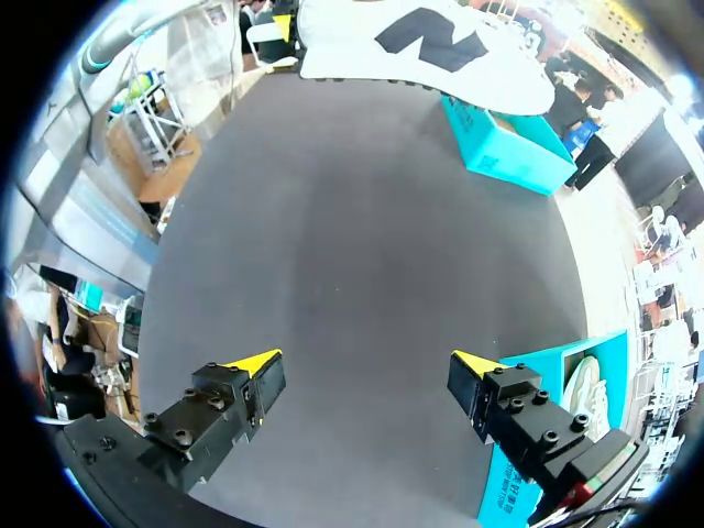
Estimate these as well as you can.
Is the surface at (436, 345) in front of the surface at (336, 143), as seen from the camera? Return JSON. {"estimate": true}
Find the distance between the surface at (444, 439) and the surface at (172, 273). I need it in cm. Return JSON. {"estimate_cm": 53.8}
How far do you reckon the surface at (436, 345) is from the surface at (336, 143) in cm? Return JSON. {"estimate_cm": 44.3}
From the camera, how far is the surface at (444, 439) in cm? Return JSON. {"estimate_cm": 27.4}
